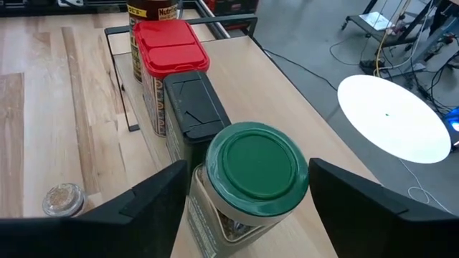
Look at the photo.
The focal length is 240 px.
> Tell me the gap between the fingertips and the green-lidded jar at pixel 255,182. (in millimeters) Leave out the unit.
16
